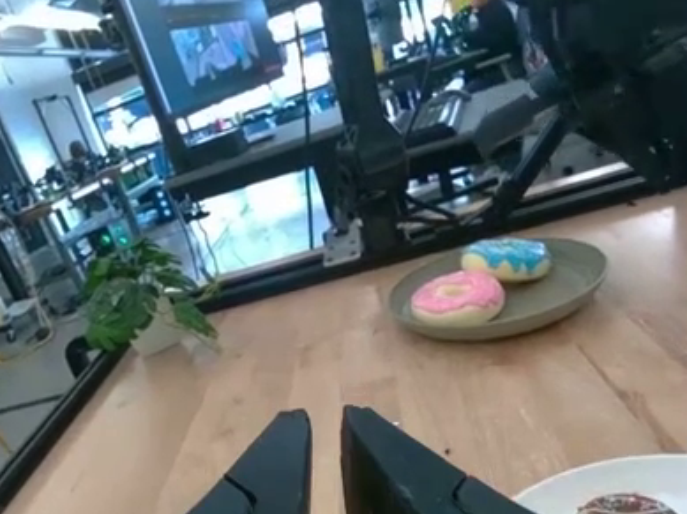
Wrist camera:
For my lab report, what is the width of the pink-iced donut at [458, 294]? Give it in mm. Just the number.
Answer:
81
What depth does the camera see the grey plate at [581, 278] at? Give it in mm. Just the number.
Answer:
480
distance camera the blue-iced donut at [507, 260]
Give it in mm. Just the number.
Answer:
502
